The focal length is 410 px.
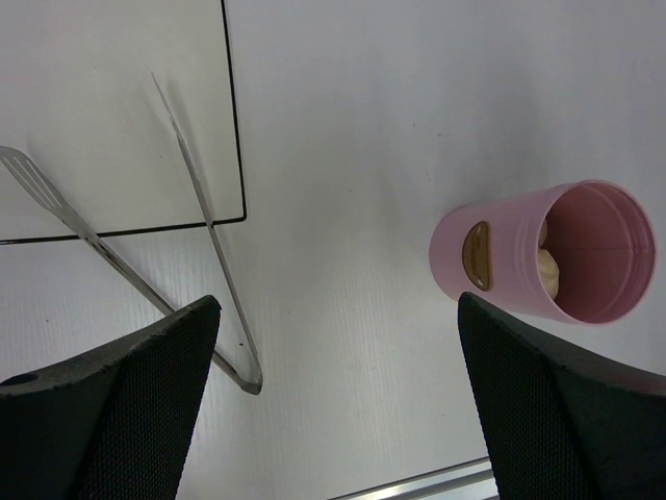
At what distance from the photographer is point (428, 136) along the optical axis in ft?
1.384

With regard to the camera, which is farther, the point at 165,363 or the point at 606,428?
the point at 165,363

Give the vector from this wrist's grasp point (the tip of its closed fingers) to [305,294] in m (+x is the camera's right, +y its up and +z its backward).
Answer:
(-0.030, -0.022, -0.237)

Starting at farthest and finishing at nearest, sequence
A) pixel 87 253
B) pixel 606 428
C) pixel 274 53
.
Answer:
pixel 274 53 → pixel 87 253 → pixel 606 428

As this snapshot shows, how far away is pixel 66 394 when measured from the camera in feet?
0.221

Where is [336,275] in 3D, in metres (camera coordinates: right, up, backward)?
(-0.002, -0.023, -0.394)

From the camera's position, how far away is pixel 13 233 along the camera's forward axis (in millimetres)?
322

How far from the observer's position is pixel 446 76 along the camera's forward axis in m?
0.429

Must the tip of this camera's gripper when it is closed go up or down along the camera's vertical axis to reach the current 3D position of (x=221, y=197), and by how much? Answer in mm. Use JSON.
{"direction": "up", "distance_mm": 67}

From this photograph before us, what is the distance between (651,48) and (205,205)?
1.862ft

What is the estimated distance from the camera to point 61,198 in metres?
0.332

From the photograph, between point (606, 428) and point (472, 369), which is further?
point (472, 369)

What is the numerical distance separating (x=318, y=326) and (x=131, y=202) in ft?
0.652

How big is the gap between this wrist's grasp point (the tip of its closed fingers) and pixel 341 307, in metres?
0.248

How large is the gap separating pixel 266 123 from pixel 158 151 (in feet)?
0.326

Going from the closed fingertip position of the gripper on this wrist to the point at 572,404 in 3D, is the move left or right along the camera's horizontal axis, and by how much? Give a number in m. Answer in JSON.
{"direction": "right", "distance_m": 0.046}

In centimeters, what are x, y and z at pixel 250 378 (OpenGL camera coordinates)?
(-8.1, -11.6, -37.2)

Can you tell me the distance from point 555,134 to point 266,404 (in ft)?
1.398

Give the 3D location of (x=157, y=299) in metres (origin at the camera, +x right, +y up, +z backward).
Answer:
(-0.157, -0.041, -0.352)

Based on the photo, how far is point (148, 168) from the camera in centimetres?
35.0

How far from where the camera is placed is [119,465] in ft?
0.272

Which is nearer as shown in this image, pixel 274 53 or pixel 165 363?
pixel 165 363

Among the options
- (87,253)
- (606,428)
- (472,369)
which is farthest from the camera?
(87,253)

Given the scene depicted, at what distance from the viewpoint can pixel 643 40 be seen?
49.9cm

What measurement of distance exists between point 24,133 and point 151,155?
0.097 metres

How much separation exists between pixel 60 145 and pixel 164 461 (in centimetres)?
32.7

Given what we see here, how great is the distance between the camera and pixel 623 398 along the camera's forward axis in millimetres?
62
